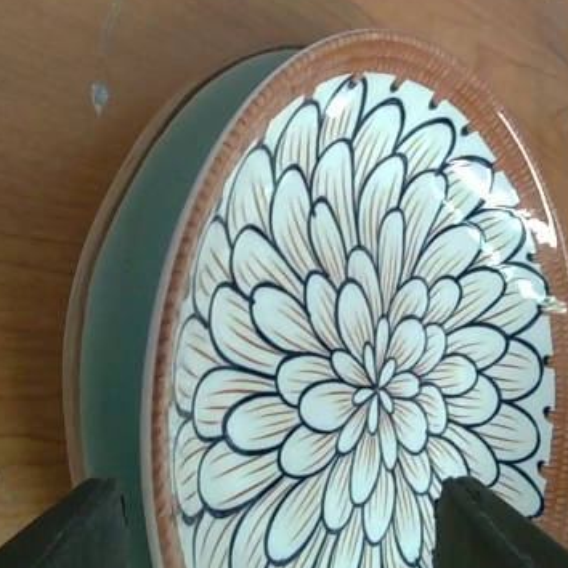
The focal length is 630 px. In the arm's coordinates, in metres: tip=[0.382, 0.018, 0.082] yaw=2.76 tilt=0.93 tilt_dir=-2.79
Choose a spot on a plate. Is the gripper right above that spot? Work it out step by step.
Plate: at (365, 337)
Spot straight below the gripper: (181, 495)
Error right in the image ~ 0.089 m
Error up in the image ~ 0.033 m
Image right, in the arm's axes = (cos(yaw), sin(yaw)) = (cos(2.76), sin(2.76)) = (-0.928, 0.372)
Image up, in the arm's axes = (-sin(yaw), cos(yaw)) = (-0.372, -0.928)
Move = error right * image right + error up * image up = 0.089 * (-0.928, 0.372) + 0.033 * (-0.372, -0.928) = (-0.095, 0.002) m
Goal = tip + move = (0.382, 0.018) + (-0.095, 0.002) = (0.287, 0.020) m
Length of the move = sqrt((-0.095)**2 + 0.002**2) = 0.095 m
Lined up (within 0.02 m)? 0.095 >= 0.02, so no
